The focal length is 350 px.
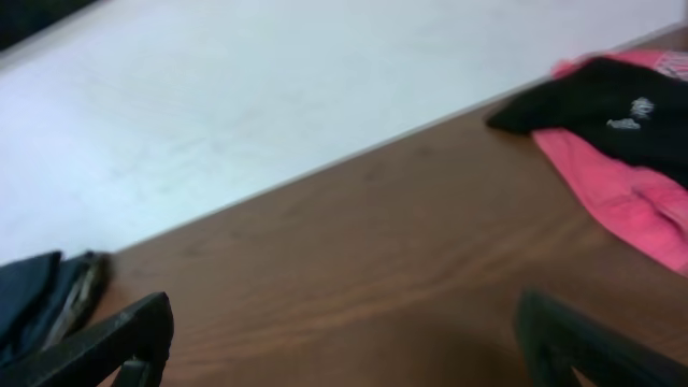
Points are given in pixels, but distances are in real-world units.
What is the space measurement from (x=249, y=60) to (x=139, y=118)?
0.207m

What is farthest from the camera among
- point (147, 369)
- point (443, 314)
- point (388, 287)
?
point (388, 287)

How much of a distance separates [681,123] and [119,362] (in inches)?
18.82

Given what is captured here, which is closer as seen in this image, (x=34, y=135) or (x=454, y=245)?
(x=454, y=245)

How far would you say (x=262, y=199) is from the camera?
636 mm

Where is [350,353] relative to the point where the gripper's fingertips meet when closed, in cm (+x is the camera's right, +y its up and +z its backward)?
(0.9, -11.2, -22.3)

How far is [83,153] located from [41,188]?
0.395ft

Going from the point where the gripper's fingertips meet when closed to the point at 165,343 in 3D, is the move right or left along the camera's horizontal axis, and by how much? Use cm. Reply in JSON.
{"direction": "left", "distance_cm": 4.7}

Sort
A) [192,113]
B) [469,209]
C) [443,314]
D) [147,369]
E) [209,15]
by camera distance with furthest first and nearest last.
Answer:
[192,113] → [209,15] → [469,209] → [443,314] → [147,369]

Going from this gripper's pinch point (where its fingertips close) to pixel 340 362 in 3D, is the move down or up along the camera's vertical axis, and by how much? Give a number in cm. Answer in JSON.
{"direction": "down", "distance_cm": 12.0}

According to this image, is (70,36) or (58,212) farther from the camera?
(58,212)

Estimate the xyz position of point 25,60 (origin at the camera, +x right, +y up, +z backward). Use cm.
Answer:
(-46.0, 19.2, -50.5)

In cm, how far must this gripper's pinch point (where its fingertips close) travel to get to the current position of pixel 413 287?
27.2

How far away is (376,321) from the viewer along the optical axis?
0.334 meters

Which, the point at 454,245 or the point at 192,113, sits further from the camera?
the point at 192,113

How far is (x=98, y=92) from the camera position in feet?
1.748

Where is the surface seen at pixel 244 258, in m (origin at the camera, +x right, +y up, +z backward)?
(-0.140, -0.097, -0.507)

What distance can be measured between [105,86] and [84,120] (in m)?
0.075

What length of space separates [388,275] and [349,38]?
34.5cm

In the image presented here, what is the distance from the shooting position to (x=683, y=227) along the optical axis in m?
0.277

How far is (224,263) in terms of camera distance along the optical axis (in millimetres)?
517

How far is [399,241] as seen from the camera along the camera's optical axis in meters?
0.411

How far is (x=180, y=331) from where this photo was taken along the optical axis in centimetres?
43.4

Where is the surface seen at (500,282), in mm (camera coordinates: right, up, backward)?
(145, -82, -316)

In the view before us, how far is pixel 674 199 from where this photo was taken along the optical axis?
0.292 meters

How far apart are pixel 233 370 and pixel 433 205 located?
0.956 ft

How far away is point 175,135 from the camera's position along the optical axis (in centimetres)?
57.4
